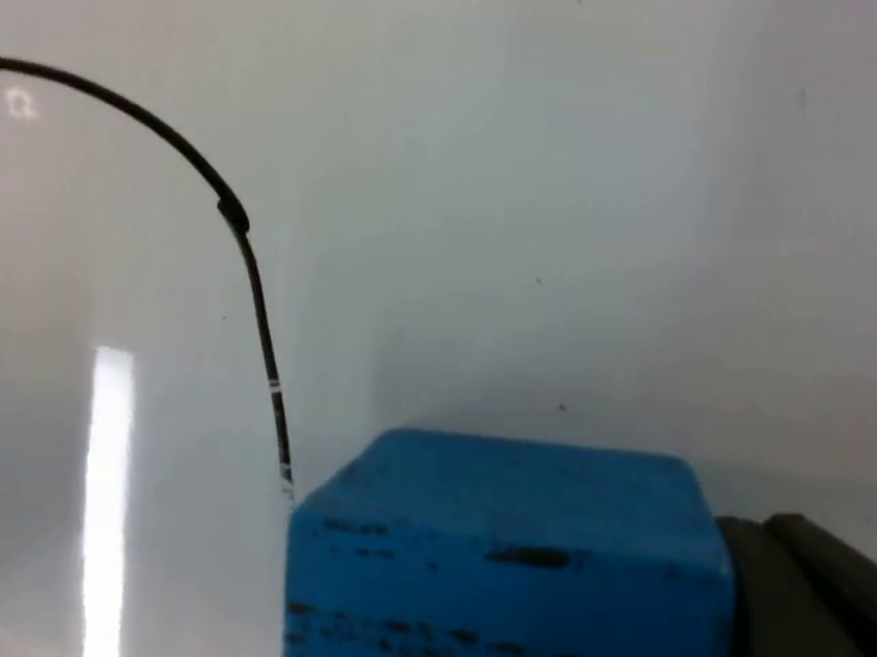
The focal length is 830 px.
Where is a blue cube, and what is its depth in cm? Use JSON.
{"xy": [452, 544], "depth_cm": 10.0}
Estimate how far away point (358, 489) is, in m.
0.114
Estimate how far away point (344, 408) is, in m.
0.151
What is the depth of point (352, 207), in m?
0.148
